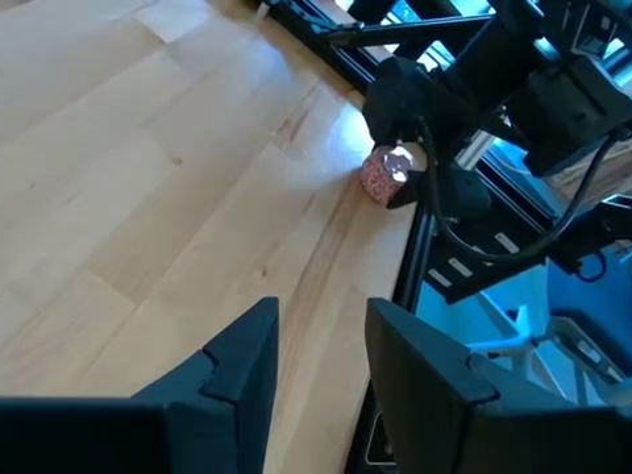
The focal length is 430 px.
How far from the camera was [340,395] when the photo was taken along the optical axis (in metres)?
0.338

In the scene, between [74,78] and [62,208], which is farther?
[74,78]

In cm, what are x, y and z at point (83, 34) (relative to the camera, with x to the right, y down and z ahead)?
(-21.0, -18.2, 36.7)

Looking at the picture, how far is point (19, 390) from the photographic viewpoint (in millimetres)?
217

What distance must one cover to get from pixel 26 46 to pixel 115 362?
0.878 ft

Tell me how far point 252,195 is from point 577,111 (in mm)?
262

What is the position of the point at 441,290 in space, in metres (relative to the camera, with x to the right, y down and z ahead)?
(0.219, 0.094, 0.769)

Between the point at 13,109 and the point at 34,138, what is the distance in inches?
1.10

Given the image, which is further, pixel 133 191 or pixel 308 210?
pixel 308 210

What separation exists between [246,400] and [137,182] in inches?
11.79

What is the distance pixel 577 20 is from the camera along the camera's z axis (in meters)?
0.311

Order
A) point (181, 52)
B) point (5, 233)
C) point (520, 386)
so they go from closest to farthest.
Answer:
point (520, 386) < point (5, 233) < point (181, 52)

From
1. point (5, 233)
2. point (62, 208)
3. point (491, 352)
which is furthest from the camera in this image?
point (491, 352)

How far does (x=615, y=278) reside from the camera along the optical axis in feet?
5.232

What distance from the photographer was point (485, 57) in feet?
1.176

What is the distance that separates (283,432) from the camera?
295 millimetres

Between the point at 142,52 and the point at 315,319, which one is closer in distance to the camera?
the point at 315,319

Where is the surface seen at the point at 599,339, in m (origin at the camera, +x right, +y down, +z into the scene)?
(0.863, 0.313, 1.362)

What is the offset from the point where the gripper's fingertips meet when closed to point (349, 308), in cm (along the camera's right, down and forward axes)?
(2.8, 4.5, 28.0)

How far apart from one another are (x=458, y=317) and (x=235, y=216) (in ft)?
5.352

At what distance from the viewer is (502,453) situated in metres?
0.052

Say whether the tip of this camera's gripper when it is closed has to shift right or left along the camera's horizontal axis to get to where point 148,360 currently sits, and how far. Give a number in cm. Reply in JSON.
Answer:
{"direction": "left", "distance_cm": 10.9}

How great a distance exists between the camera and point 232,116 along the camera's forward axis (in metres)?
0.426

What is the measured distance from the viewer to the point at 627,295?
1.578 metres

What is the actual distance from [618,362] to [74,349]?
5.216 ft

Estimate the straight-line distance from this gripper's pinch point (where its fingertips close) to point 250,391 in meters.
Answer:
0.046

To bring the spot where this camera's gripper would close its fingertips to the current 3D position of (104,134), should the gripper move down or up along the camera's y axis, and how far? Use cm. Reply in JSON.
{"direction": "up", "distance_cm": 10.2}
